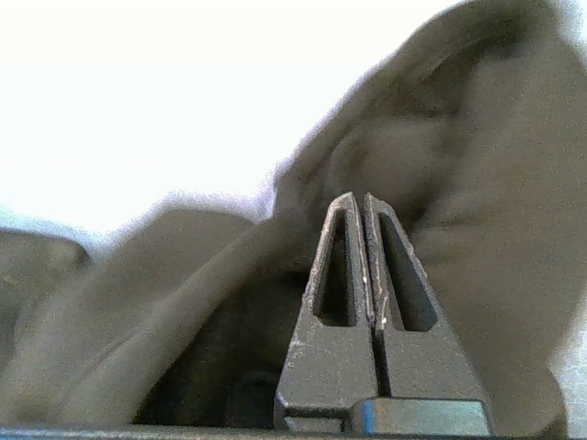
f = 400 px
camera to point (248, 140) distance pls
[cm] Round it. 25 cm
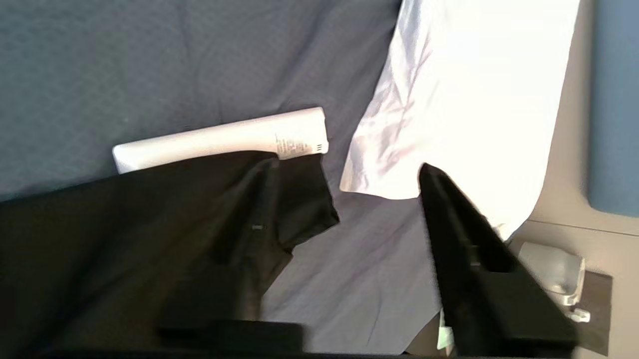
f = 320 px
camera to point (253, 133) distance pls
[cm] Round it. 28 cm
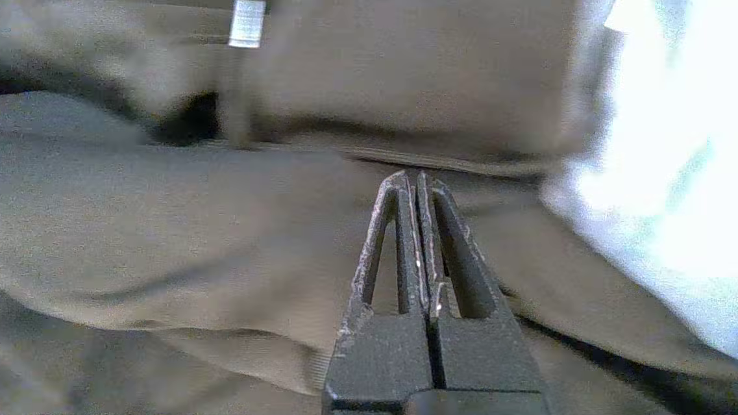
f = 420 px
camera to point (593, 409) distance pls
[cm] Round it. 15 cm
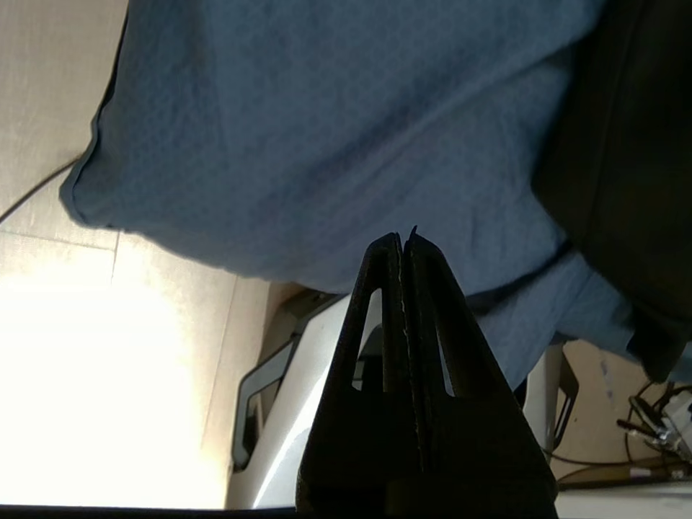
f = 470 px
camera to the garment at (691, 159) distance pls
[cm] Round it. 22 cm
